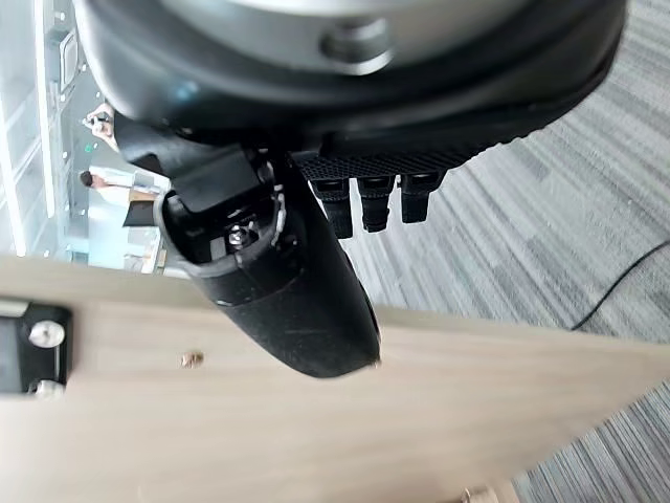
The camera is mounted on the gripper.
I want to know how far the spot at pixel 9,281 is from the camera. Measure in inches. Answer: Around 4.1 inches.
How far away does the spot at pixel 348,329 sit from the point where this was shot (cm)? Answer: Around 9.4 centimeters.
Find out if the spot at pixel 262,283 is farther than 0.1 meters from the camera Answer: No.
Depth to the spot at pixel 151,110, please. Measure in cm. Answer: Around 5.4 centimeters.
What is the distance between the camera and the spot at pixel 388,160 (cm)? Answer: Around 8.1 centimeters.
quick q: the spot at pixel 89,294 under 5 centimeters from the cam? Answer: No.
